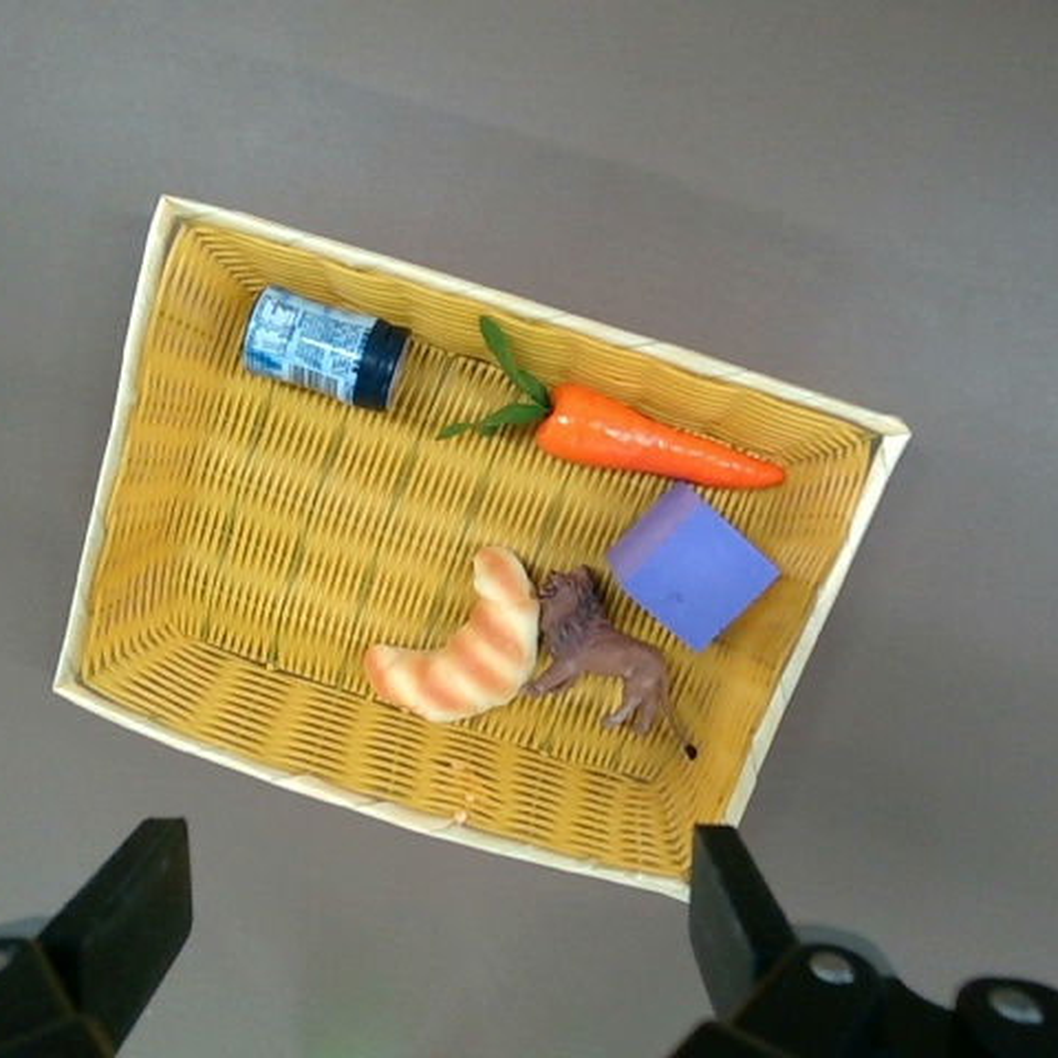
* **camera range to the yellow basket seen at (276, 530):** 51cm.
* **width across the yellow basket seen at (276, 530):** 38cm.
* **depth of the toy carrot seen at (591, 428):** 45cm.
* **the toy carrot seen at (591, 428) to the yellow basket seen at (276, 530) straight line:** 20cm.
